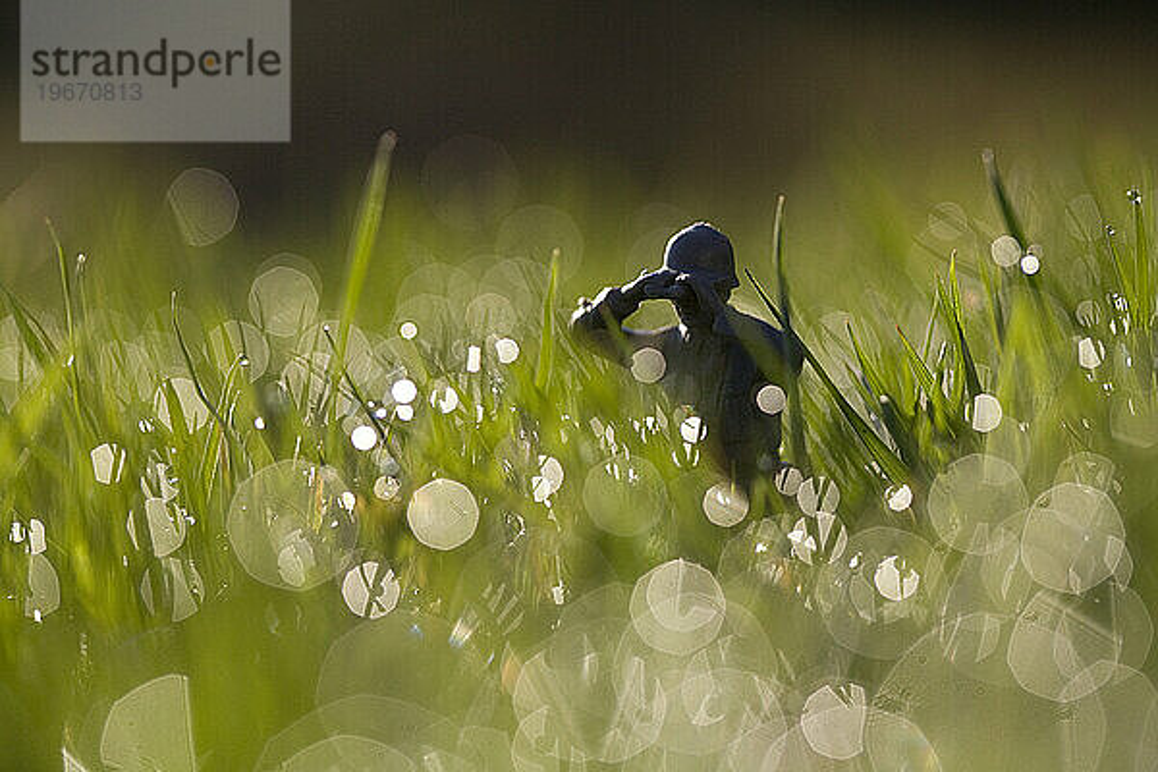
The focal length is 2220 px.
What is the distance between the toy soldier figure located at (x=701, y=348) and the backlit grass blade located at (x=794, y=354), measured point to point? Give it in inches. Digits only.
0.4
